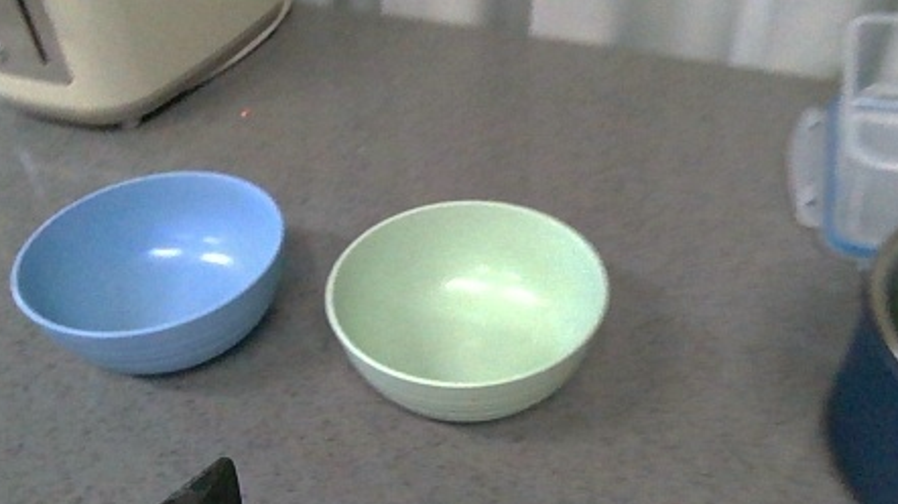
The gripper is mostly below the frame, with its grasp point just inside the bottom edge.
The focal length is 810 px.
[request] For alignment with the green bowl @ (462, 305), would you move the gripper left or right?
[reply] left
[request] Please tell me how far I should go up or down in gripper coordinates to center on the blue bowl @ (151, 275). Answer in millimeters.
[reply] down: 152 mm
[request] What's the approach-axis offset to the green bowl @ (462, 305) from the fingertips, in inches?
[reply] ~12.3 in
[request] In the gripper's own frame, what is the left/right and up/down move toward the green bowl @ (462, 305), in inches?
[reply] left: 0.9 in, down: 6.2 in
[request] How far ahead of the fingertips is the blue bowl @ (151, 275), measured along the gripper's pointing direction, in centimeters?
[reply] ~33.5 cm
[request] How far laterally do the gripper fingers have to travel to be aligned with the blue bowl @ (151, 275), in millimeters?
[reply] left: 204 mm
